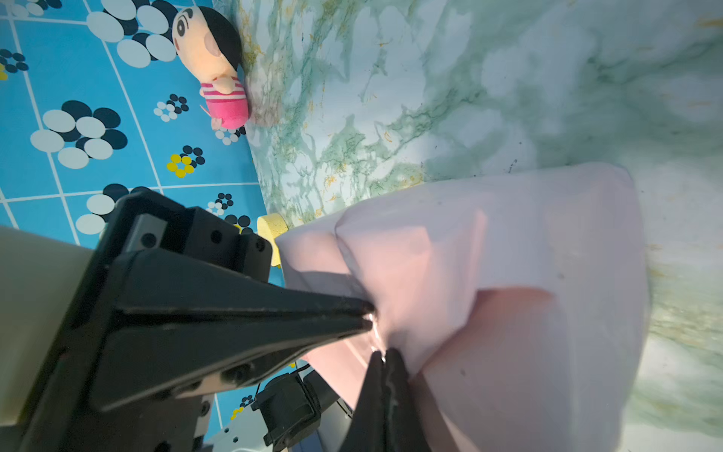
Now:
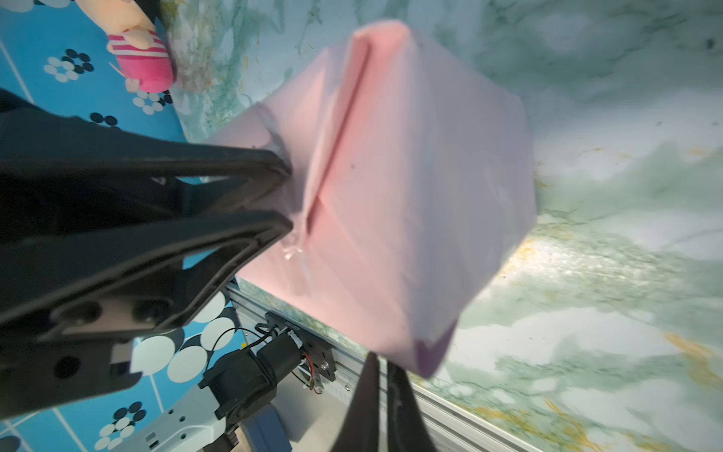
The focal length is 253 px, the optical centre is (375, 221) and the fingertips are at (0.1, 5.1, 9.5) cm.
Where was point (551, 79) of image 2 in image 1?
[673, 150]
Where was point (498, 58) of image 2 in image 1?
[598, 120]
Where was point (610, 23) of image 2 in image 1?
out of view
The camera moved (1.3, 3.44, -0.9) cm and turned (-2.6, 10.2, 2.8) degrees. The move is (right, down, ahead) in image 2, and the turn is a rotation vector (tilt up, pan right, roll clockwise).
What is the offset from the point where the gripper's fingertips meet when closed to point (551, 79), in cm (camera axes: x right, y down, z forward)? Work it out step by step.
Same point in image 1: (673, 150)
Lens distortion: small, but non-square pixels can throw off triangulation
Estimated depth ~ 14.6 cm
Right of the camera ~ 10.1 cm
Down from the camera ~ -7.6 cm
Offset = (right, down, depth) - fingertips = (10.1, -7.6, 14.6) - (0.1, 5.1, 9.5) = (10.0, -12.7, 5.1) cm
Between the fingers? no
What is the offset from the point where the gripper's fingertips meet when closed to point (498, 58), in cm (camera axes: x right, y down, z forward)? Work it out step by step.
Same point in image 1: (598, 120)
Lens distortion: small, but non-square pixels can throw off triangulation
Estimated depth ~ 15.9 cm
Right of the camera ~ 7.7 cm
Down from the camera ~ -9.6 cm
Offset = (right, down, depth) - fingertips = (7.7, -9.6, 15.9) - (0.1, 5.1, 9.5) = (7.6, -14.7, 6.4) cm
Between the fingers? no
